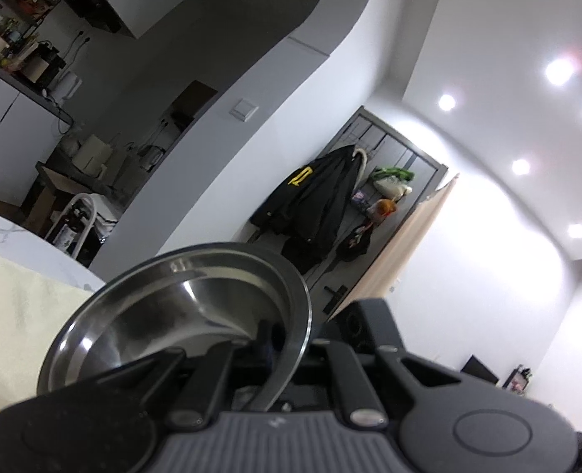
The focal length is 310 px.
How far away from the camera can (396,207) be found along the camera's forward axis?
1.549 m

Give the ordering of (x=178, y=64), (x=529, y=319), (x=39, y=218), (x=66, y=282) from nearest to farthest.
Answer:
(x=66, y=282) < (x=39, y=218) < (x=529, y=319) < (x=178, y=64)

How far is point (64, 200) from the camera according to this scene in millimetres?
1019

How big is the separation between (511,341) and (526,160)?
1.105 metres

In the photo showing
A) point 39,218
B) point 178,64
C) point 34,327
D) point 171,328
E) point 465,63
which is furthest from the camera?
point 178,64

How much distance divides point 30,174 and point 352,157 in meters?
1.799

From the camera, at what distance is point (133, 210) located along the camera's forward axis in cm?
102.2

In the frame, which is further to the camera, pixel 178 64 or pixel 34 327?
pixel 178 64

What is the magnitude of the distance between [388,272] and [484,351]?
994 millimetres

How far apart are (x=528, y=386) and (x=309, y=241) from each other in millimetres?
1809

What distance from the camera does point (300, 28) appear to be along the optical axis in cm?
105.0

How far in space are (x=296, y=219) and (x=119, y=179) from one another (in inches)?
46.07

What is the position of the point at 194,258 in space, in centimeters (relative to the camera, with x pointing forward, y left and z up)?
(15.3, 4.9, -1.1)

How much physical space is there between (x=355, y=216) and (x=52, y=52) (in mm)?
1917

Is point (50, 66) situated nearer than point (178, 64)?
Yes

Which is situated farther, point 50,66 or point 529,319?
point 529,319

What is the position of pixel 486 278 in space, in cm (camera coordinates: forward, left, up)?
(158.1, -117.7, -22.7)

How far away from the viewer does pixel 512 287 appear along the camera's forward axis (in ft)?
5.117

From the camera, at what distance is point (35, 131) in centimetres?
112.0

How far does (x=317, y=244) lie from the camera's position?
1.526 m

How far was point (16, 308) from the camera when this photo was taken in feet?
0.605

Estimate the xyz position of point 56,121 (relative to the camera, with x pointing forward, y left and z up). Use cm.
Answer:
(120.3, 121.8, 63.4)

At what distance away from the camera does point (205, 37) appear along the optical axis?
1.901 m
